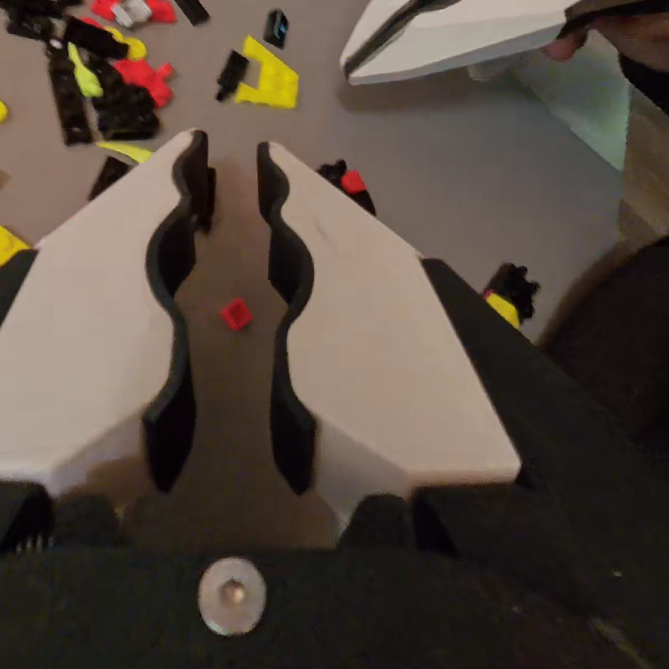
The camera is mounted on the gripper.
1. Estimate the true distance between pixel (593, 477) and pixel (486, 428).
11mm
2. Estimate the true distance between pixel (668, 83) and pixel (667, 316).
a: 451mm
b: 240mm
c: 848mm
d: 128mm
d
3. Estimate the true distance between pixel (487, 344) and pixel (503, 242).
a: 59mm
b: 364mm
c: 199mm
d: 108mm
c
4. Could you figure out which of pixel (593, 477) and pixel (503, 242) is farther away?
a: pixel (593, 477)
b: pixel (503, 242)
b
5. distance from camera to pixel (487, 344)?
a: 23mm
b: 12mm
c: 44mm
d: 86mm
d
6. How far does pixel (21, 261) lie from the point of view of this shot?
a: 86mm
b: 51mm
a
